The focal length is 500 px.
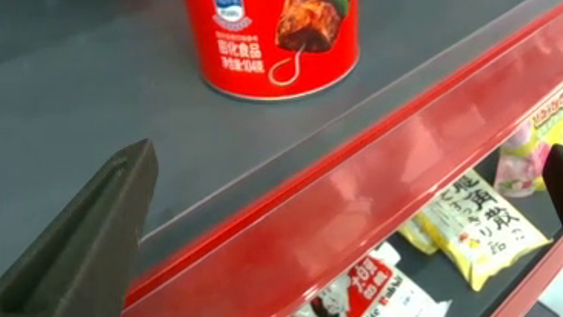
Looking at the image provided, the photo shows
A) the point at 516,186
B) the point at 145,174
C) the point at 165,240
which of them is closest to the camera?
the point at 145,174

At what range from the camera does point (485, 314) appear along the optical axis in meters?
0.569

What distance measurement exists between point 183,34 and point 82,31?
0.053m

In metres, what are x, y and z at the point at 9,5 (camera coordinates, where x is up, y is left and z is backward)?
(0.082, 0.146, -0.287)

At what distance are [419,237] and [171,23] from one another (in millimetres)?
483

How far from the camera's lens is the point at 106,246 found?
102 mm

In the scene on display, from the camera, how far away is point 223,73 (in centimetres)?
19.6

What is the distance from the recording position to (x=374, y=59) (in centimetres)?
21.2

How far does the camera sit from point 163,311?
14.3cm

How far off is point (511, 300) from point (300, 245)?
0.523 metres

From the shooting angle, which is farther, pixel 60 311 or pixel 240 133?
pixel 240 133

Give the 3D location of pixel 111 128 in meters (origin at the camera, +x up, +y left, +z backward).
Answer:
(0.011, 0.063, -0.196)

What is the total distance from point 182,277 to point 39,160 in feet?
0.257

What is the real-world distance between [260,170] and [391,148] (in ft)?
0.166

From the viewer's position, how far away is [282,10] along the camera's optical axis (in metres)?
0.172

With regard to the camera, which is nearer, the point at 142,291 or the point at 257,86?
the point at 142,291

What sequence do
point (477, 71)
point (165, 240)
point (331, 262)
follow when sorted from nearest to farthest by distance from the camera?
1. point (165, 240)
2. point (331, 262)
3. point (477, 71)

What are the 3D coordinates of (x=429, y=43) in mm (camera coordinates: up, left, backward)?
(49, -65, -217)

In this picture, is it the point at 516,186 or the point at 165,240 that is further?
the point at 516,186

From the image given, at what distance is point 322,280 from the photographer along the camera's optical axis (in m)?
0.173

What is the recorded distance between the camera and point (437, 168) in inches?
7.88

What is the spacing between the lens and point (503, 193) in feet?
2.273
